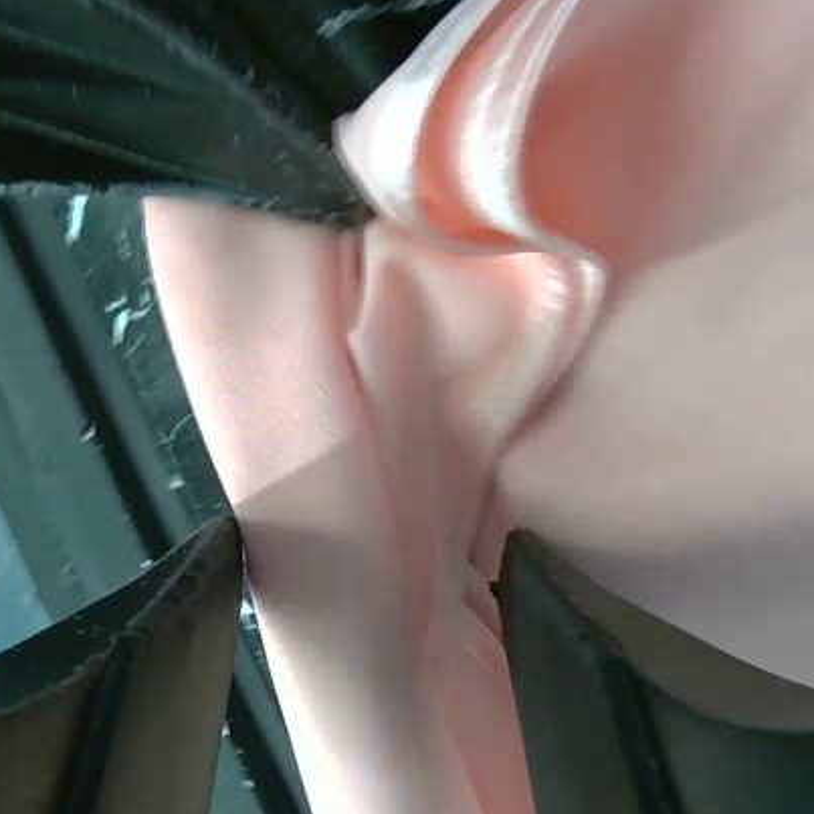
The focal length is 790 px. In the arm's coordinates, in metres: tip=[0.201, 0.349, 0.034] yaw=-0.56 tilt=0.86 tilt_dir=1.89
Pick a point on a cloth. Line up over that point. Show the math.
Cloth: at (661, 314)
Going straight down, the gripper lands at: (362, 541)
Gap right in the image ≈ 0.042 m
Gap up in the image ≈ 0.045 m
Image right, in the arm's axes = (cos(yaw), sin(yaw)) = (cos(-0.56), sin(-0.56)) = (0.847, -0.531)
Image up, in the arm's axes = (-sin(yaw), cos(yaw)) = (0.531, 0.847)
Move = gap right × image right + gap up × image up = 0.042 × (0.847, -0.531) + 0.045 × (0.531, 0.847) = (0.059, 0.016) m
Target = tip + move = (0.201, 0.349) + (0.059, 0.016) = (0.260, 0.365) m
Length of the move = √(0.059² + 0.016²) = 0.061 m
Lined up already (within 0.02 m)? 0.061 ≥ 0.02, so no
